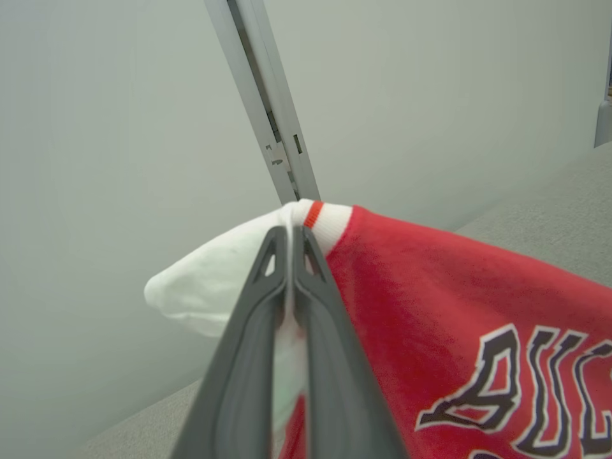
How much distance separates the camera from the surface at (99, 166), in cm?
42.7 cm from the camera.

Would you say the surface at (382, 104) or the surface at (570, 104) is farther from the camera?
That's the surface at (570, 104).

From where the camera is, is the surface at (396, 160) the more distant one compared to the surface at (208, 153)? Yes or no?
yes

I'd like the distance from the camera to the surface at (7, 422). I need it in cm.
Maybe 49.6 cm.

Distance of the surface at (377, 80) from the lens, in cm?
56.1 cm.

